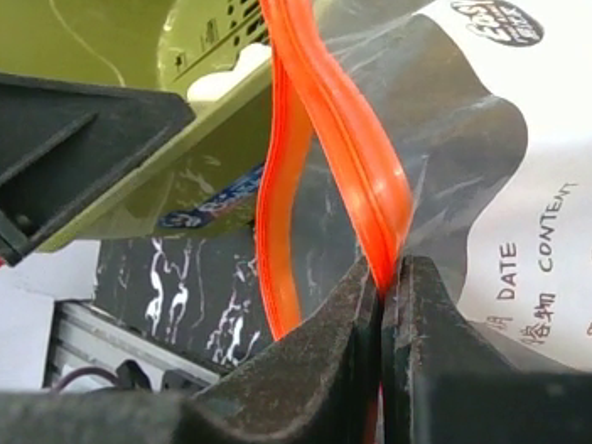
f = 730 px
<question>What's the z-distance of point (547, 146) from the camera (inches)?</question>
<answer>6.4</answer>
<question>distance from camera to point (508, 66) (inches)?</question>
<answer>6.6</answer>
<question>nearer the camera? point (314, 32) or point (144, 73)</question>
<answer>point (314, 32)</answer>
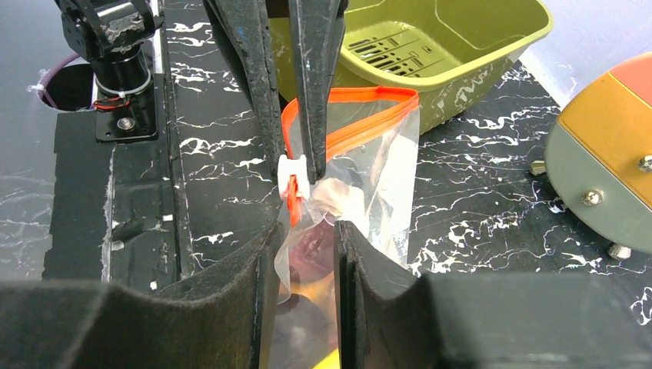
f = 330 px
<question>What's the z-distance of point (511, 64) from the camera (inches)?</question>
<answer>17.9</answer>
<question>distance from camera to point (545, 250) (inches)?</question>
<answer>17.6</answer>
<question>nearer the camera? point (450, 192) or point (527, 101)</question>
<answer>point (450, 192)</answer>
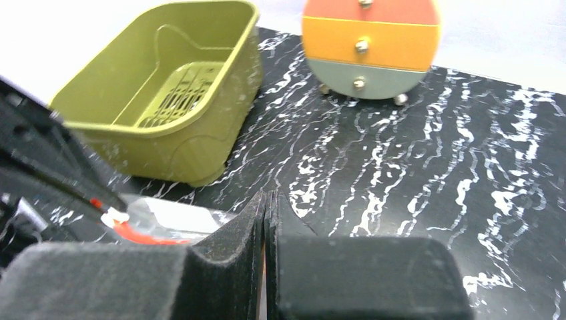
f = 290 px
<question>What's the z-distance of point (53, 247) from the camera (inches)?</question>
<answer>1.3</answer>
<question>distance from camera to point (526, 34) (inches)?</question>
<answer>20.5</answer>
<question>nearer the camera? point (237, 235) or point (210, 125)</question>
<answer>point (237, 235)</answer>
